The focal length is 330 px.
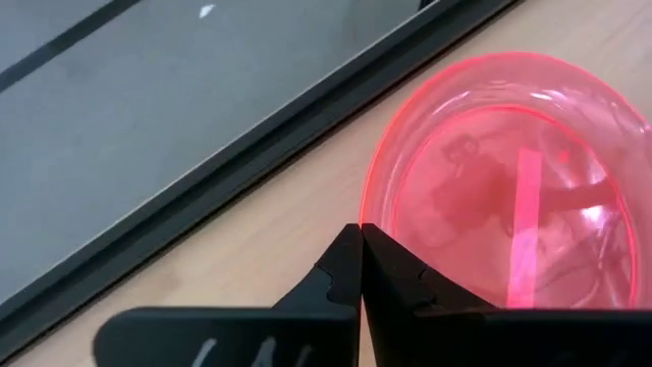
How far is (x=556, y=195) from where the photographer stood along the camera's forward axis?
6.16 inches

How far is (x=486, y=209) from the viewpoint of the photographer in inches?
6.08

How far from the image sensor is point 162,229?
155mm

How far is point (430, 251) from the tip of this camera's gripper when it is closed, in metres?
0.054

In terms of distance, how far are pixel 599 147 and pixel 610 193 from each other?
2.3 cm

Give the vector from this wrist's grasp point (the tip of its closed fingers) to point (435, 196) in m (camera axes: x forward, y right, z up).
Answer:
(0.044, 0.040, 0.015)

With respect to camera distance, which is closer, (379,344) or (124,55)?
(379,344)

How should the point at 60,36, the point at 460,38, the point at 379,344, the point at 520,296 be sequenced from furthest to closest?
1. the point at 60,36
2. the point at 460,38
3. the point at 520,296
4. the point at 379,344

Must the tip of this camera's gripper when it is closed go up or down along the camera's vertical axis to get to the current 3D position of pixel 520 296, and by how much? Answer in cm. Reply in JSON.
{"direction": "down", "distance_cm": 3.0}

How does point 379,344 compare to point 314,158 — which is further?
point 314,158

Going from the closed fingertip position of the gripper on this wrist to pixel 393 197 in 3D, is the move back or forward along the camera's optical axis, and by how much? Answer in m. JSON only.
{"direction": "forward", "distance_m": 0.042}

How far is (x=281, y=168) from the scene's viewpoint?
17.4cm

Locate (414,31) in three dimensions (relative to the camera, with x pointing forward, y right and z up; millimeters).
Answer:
(166, 43, 79)

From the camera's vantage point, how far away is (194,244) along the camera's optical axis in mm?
170

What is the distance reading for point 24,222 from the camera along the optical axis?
6.97 inches

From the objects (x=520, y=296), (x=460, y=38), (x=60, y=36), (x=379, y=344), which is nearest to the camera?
(x=379, y=344)

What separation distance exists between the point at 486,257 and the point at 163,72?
20.1 cm

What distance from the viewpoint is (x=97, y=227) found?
0.566 ft

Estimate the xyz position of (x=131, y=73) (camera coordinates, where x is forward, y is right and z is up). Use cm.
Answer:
(19.4, -11.7, 6.7)

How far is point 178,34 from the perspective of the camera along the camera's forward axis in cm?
19.7

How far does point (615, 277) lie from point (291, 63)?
0.192m

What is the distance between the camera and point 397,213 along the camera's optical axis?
0.151 meters

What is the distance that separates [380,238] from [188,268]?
0.382 feet

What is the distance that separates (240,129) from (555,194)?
16.1cm

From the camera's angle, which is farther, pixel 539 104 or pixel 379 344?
pixel 539 104

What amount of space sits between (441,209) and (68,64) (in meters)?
0.232

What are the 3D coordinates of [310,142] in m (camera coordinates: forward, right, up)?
(0.166, -0.009, 0.023)
